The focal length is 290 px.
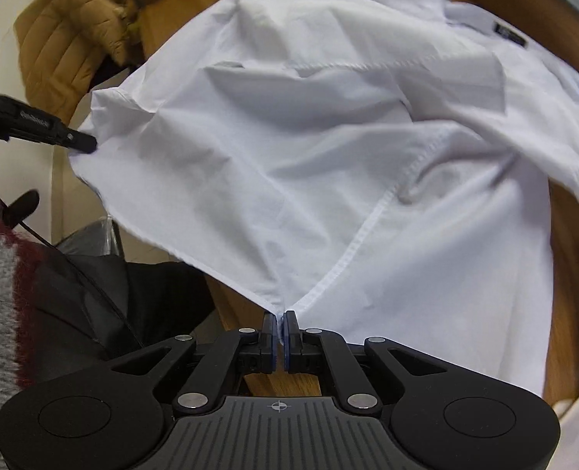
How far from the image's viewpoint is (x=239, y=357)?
0.273ft

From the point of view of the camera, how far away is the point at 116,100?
21.3cm

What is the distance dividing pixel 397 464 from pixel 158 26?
1.814ft

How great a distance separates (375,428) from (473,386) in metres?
0.030

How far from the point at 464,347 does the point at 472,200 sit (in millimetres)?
101

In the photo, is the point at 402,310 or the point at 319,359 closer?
the point at 319,359

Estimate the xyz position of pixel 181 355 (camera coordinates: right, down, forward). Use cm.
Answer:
(-3.1, 3.4, 7.2)

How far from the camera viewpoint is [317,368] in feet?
0.289

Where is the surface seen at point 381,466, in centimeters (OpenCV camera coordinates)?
(1.6, 3.9, 3.5)

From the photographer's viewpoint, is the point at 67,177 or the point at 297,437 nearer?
the point at 297,437

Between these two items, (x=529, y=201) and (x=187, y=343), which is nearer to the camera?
(x=187, y=343)

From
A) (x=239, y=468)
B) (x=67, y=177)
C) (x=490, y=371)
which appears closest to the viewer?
(x=239, y=468)

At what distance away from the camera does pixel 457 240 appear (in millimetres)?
166

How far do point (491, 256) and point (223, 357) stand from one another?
187 millimetres

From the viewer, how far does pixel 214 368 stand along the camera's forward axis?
6.6 centimetres

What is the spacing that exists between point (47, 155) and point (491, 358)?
5.689 feet

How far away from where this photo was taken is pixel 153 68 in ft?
0.796

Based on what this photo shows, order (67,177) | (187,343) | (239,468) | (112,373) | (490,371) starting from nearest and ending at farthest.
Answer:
(239,468), (112,373), (187,343), (490,371), (67,177)

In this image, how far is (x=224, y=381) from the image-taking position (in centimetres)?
6.2

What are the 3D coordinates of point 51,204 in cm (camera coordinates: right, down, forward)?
(-115.9, -16.3, 103.4)

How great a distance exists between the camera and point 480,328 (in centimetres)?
15.1

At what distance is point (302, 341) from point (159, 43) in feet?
1.450

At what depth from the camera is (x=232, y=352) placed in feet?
0.252
